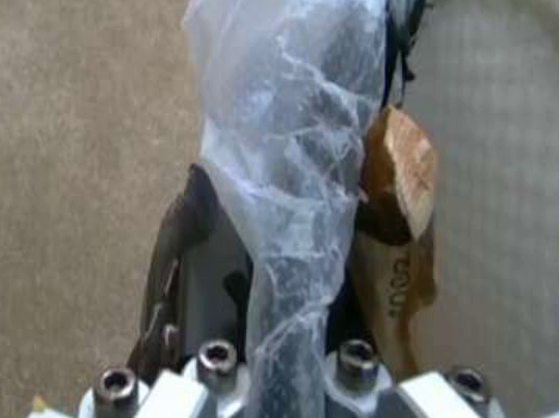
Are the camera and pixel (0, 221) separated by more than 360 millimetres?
Yep
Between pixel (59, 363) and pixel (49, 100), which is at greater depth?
Pixel (49, 100)
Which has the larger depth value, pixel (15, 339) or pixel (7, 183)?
Pixel (7, 183)
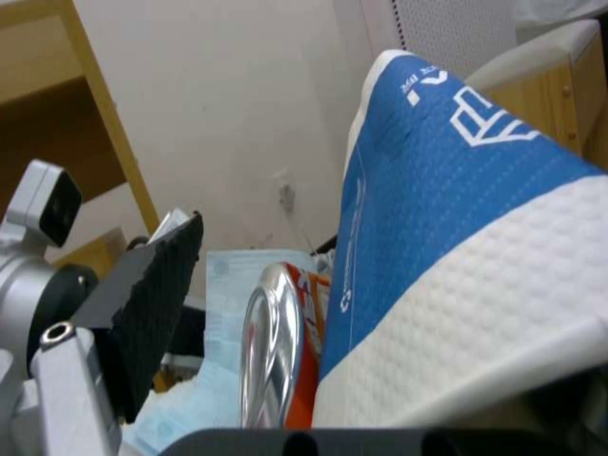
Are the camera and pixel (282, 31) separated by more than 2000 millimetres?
Nope
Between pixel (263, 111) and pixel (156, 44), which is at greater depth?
Pixel (263, 111)
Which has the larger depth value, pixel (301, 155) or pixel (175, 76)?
Pixel (301, 155)
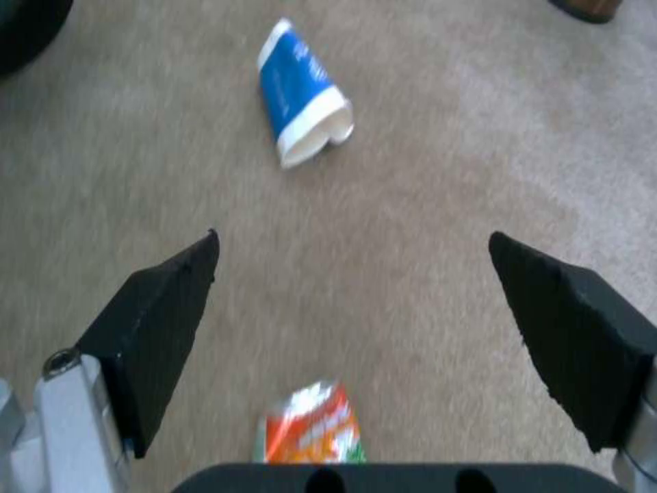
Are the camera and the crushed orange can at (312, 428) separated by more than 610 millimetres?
Nope
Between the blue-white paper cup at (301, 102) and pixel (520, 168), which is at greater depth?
Pixel (520, 168)
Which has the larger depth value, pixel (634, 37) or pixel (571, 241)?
Pixel (634, 37)
